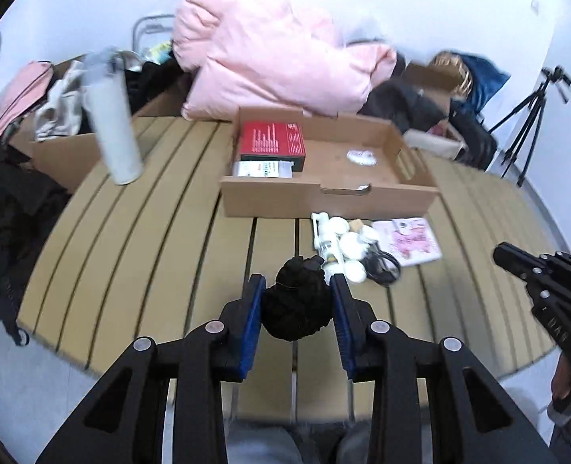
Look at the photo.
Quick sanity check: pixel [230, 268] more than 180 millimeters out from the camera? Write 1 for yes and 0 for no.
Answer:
1
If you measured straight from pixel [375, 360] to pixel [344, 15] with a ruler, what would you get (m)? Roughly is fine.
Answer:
1.01 meters
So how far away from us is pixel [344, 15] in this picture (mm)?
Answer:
617 millimeters
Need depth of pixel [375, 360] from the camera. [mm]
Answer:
65 millimeters
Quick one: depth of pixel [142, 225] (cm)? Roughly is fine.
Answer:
30 centimeters
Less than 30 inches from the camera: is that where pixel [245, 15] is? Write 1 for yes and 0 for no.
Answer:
1
